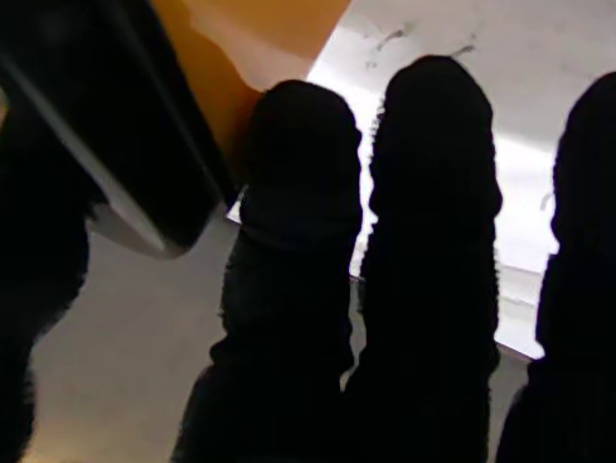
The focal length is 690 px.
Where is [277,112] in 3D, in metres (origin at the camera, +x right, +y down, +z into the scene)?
(-0.005, -0.020, 0.115)

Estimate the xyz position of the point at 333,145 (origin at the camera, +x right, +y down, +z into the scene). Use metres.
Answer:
(0.004, -0.014, 0.112)

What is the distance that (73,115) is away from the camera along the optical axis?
87mm

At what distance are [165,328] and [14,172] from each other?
29.4 cm

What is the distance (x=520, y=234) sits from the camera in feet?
0.730

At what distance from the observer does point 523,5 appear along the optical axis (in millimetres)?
129

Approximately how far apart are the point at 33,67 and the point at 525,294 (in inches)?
9.05

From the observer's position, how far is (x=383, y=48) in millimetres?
169

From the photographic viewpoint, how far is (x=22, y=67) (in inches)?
3.05

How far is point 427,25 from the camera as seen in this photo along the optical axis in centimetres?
15.1

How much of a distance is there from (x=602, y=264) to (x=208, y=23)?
0.066m

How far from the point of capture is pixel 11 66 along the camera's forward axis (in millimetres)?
77

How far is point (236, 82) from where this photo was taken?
108mm

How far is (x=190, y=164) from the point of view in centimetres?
10.9

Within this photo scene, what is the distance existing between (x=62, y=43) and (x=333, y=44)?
4.44 inches

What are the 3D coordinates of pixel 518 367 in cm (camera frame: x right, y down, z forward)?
(10.8, 6.9, 34.9)
